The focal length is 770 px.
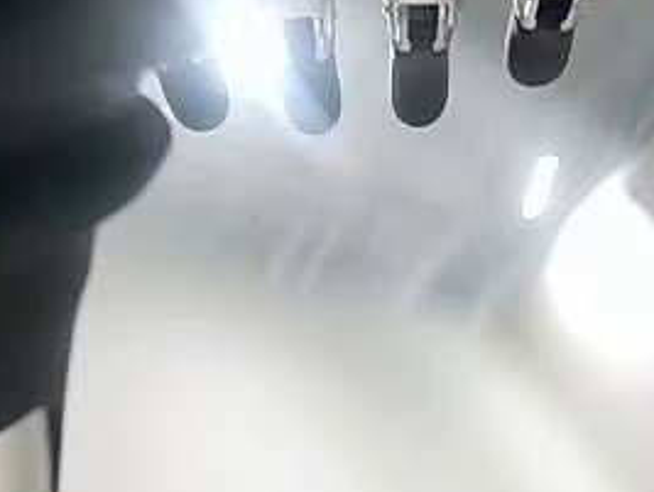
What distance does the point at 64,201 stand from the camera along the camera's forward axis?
56mm

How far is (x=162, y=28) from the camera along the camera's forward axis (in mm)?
55

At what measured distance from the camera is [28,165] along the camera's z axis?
54 millimetres

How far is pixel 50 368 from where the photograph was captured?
63mm

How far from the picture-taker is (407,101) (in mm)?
204

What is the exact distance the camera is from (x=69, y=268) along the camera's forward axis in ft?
0.201

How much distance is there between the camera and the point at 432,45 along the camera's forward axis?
0.569 feet

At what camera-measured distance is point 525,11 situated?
0.148 m
